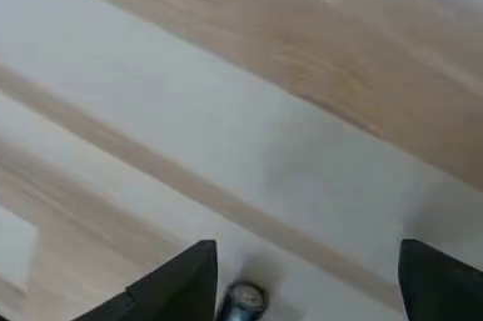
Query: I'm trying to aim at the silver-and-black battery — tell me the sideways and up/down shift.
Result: Left: 1.8 centimeters, down: 2.4 centimeters
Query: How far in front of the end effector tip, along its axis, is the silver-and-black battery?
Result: 1.3 centimeters
